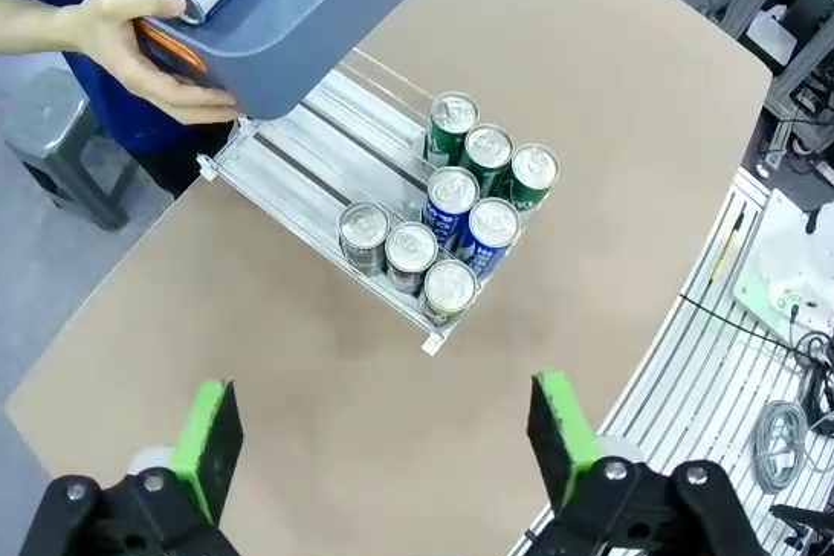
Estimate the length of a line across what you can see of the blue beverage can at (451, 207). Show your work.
Actual size ≈ 4.2 cm
Opposite edges: (428, 197), (467, 214)
Apparent size = √((467 - 428)² + (214 - 197)²) = 43 px
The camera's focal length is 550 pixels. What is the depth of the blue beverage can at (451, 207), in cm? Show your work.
Distance from the camera = focal length · actual size / apparent size = 550 · 4.2 / 43 = 53.7 cm
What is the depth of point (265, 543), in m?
0.544
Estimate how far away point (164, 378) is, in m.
0.610
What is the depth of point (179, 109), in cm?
42.2
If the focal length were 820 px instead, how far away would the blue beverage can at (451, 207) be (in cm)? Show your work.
Distance from the camera = focal length · actual size / apparent size = 820 · 4.2 / 43 = 80.1 cm
